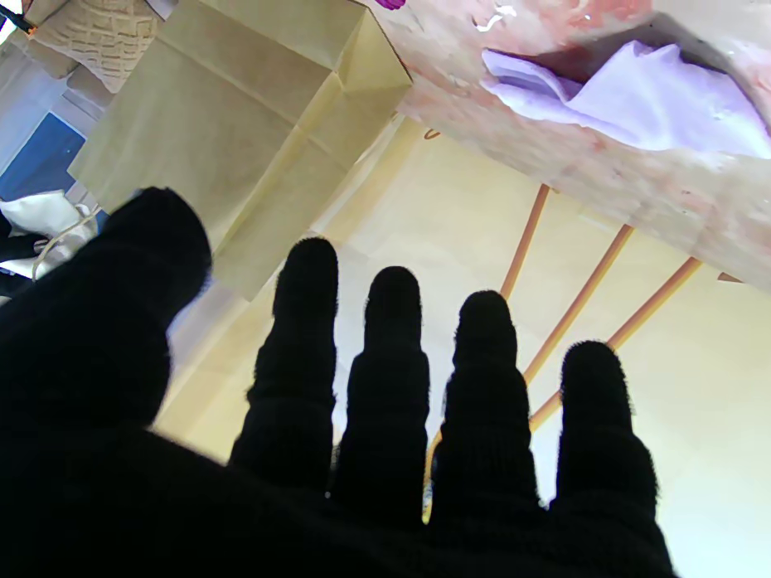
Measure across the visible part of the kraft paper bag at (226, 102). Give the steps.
Physical size: about 22.9 cm
Opposite edges: (147, 50), (343, 180)
Size in pixels = sqrt((343 - 147)^2 + (180 - 50)^2) = 235 px
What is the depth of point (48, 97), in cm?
81.6
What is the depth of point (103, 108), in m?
0.805
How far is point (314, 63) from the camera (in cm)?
36.3
